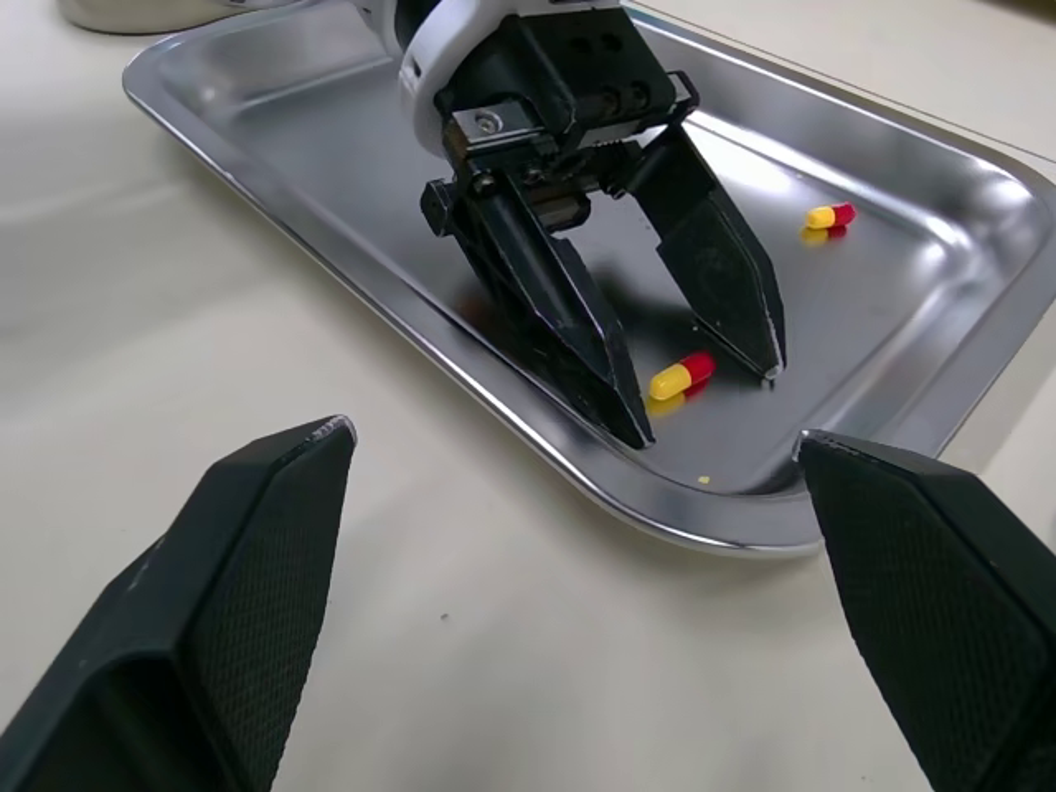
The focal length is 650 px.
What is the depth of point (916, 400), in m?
0.150
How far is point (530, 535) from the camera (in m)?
0.154
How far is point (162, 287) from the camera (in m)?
0.214
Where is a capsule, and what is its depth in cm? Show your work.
Pixel: (837, 215)
Opposite edges: (805, 219), (856, 213)
Size in pixels = √((856 - 805)² + (219 - 213)²) = 51 px
Real size ≈ 1.9 cm
Distance from the camera = focal length · real size / size in pixels = 650 · 1.9 / 51 = 24.2 cm
